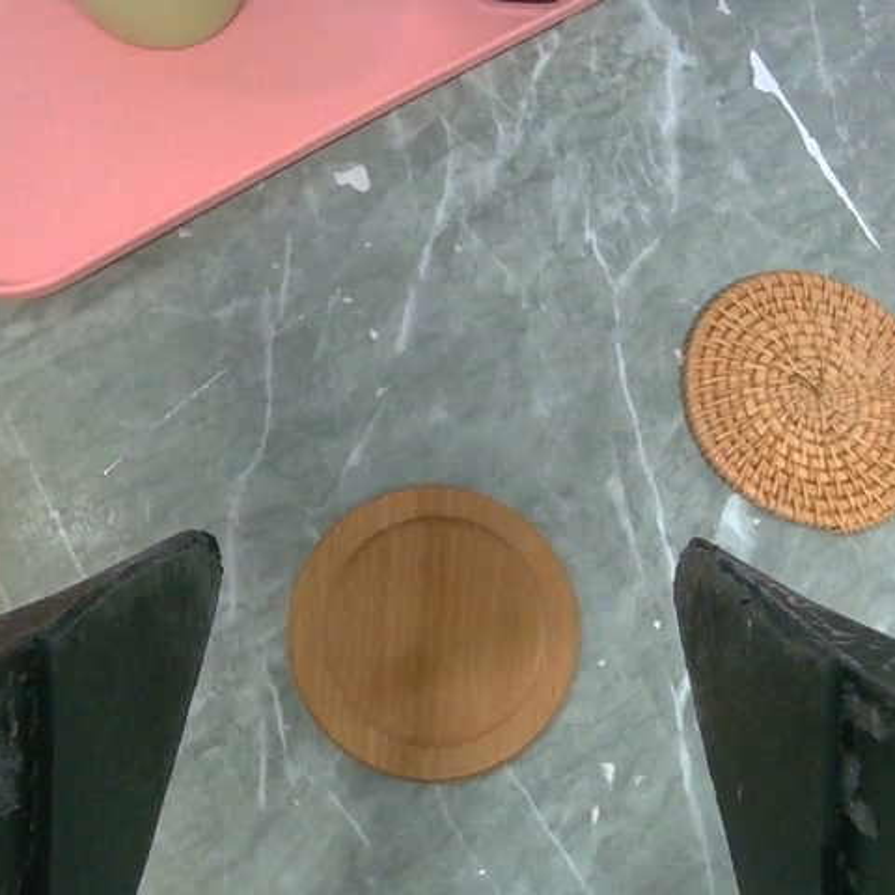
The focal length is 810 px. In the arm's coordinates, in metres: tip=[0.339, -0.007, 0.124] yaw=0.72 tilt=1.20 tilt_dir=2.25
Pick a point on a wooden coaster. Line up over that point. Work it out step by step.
Wooden coaster: pixel (435, 625)
Spot straight below the gripper: (416, 612)
Gap right in the picture ≈ 0.006 m
Gap up in the picture ≈ -0.004 m
Picture right, in the arm's axes = (cos(yaw), sin(yaw)) = (cos(0.72), sin(0.72)) = (0.752, 0.659)
Picture up, in the arm's axes = (-sin(yaw), cos(yaw)) = (-0.659, 0.752)
Move = gap right × picture right + gap up × picture up = 0.006 × (0.752, 0.659) + (-0.004) × (-0.659, 0.752) = (0.007, 0.001) m
Target = tip + move = (0.339, -0.007) + (0.007, 0.001) = (0.346, -0.006) m
Distance to move = √(0.007² + 0.001²) = 0.007 m
Already lined up (within 0.02 m)? 0.007 < 0.02, so yes
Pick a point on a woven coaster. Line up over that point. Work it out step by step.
Woven coaster: pixel (810, 392)
Spot straight below the gripper: (416, 612)
Gap right in the picture ≈ 0.139 m
Gap up in the picture ≈ 0.083 m
Picture right, in the arm's axes = (cos(yaw), sin(yaw)) = (cos(0.72), sin(0.72)) = (0.752, 0.659)
Picture up, in the arm's axes = (-sin(yaw), cos(yaw)) = (-0.659, 0.752)
Move = gap right × picture right + gap up × picture up = 0.139 × (0.752, 0.659) + 0.083 × (-0.659, 0.752) = (0.050, 0.154) m
Target = tip + move = (0.339, -0.007) + (0.050, 0.154) = (0.389, 0.147) m
Distance to move = √(0.050² + 0.154²) = 0.162 m
Already lined up (within 0.02 m)? 0.162 ≥ 0.02, so no
